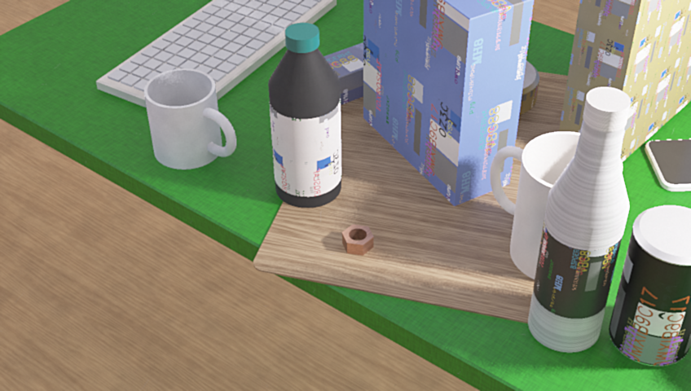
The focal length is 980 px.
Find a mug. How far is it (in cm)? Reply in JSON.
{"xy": [187, 125], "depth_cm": 96.8}
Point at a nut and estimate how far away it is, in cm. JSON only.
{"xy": [358, 235], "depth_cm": 91.3}
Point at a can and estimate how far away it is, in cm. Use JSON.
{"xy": [655, 289], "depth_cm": 74.5}
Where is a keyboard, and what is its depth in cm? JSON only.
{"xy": [215, 44], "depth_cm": 115.4}
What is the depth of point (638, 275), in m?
0.752
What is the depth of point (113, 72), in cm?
111.0
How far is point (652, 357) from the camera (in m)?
0.789
